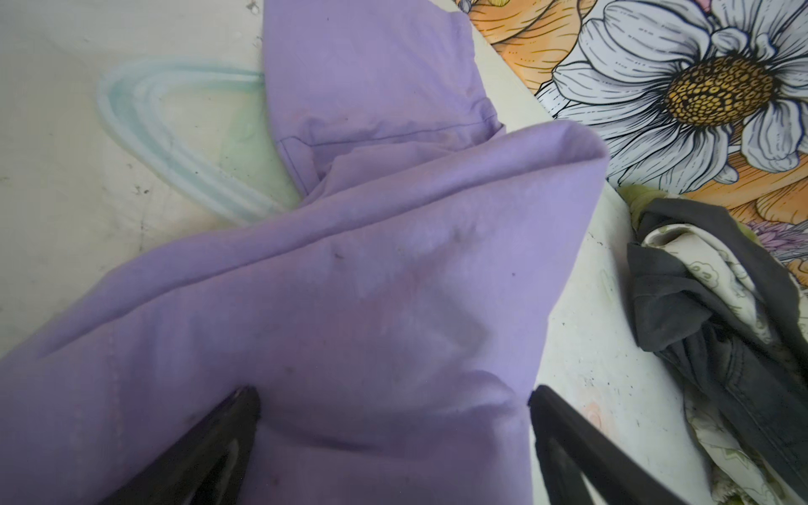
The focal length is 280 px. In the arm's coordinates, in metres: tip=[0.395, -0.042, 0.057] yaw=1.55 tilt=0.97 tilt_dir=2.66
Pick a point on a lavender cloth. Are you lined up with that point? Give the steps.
Lavender cloth: at (427, 374)
Going straight down, the gripper lands at: (335, 394)
Gap right in the picture ≈ 0.015 m
Gap up in the picture ≈ 0.009 m
Picture right, in the arm's axes = (cos(yaw), sin(yaw)) = (cos(1.55), sin(1.55)) = (0.021, 1.000)
Picture up, in the arm's axes = (-sin(yaw), cos(yaw)) = (-1.000, 0.021)
Move = gap right × picture right + gap up × picture up = 0.015 × (0.021, 1.000) + 0.009 × (-1.000, 0.021) = (-0.009, 0.015) m
Target = tip + move = (0.395, -0.042) + (-0.009, 0.015) = (0.386, -0.027) m
Length of the move = √((-0.009)² + 0.015²) = 0.017 m
Lined up (within 0.02 m)? 0.017 < 0.02, so yes
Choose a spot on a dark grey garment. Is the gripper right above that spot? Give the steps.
Dark grey garment: at (688, 327)
Going straight down, the gripper lands at: (335, 394)
Gap right in the picture ≈ 0.373 m
Gap up in the picture ≈ 0.043 m
Picture right, in the arm's axes = (cos(yaw), sin(yaw)) = (cos(1.55), sin(1.55)) = (0.021, 1.000)
Picture up, in the arm's axes = (-sin(yaw), cos(yaw)) = (-1.000, 0.021)
Move = gap right × picture right + gap up × picture up = 0.373 × (0.021, 1.000) + 0.043 × (-1.000, 0.021) = (-0.035, 0.374) m
Target = tip + move = (0.395, -0.042) + (-0.035, 0.374) = (0.360, 0.332) m
Length of the move = √((-0.035)² + 0.374²) = 0.376 m
Lined up (within 0.02 m)? 0.376 ≥ 0.02, so no
